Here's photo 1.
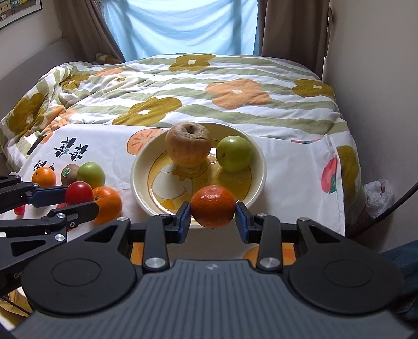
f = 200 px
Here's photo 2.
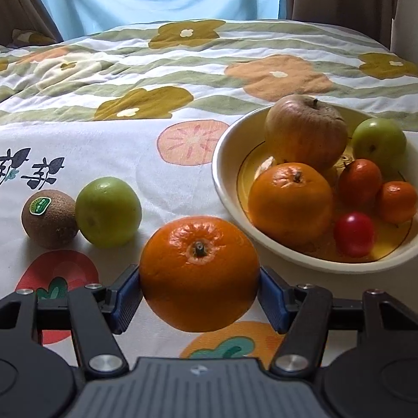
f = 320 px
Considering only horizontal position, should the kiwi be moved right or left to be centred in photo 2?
Right
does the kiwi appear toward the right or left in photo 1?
Left
